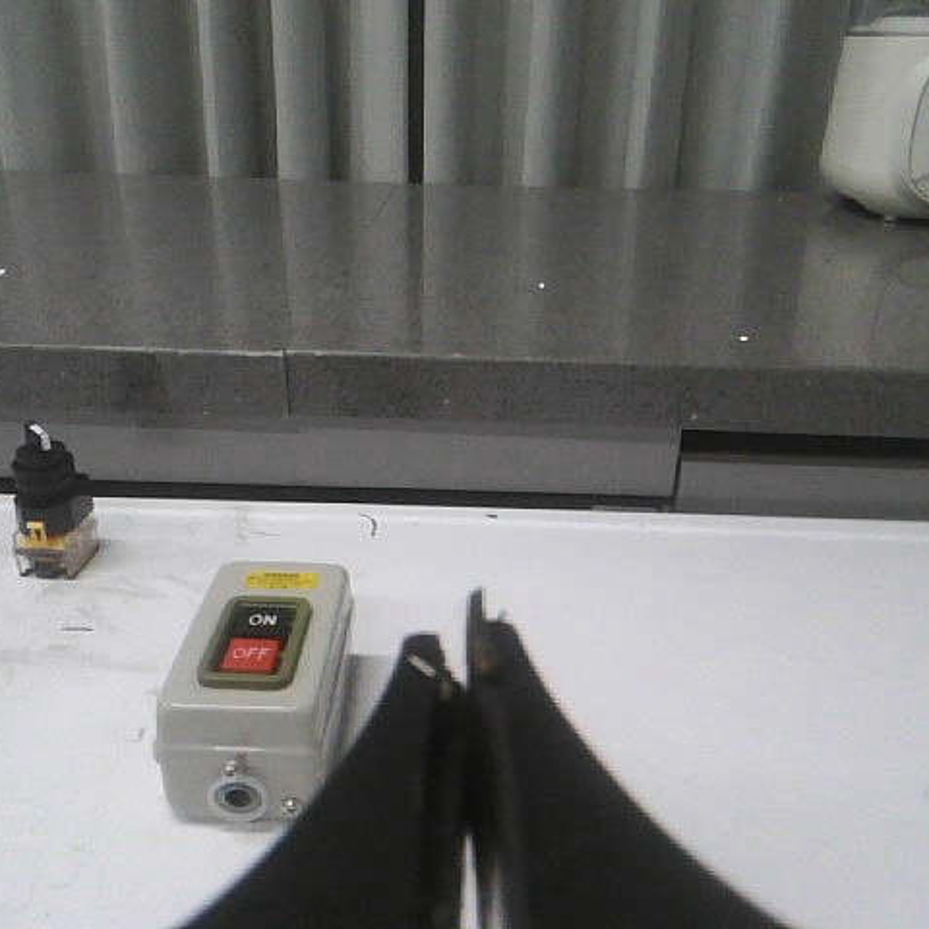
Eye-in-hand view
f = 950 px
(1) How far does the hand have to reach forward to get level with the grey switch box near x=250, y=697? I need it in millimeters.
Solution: 173 mm from the fingertips.
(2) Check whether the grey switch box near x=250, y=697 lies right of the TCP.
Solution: no
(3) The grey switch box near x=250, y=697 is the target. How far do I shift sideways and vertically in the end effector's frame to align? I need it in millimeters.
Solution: Go 70 mm left and 123 mm down.
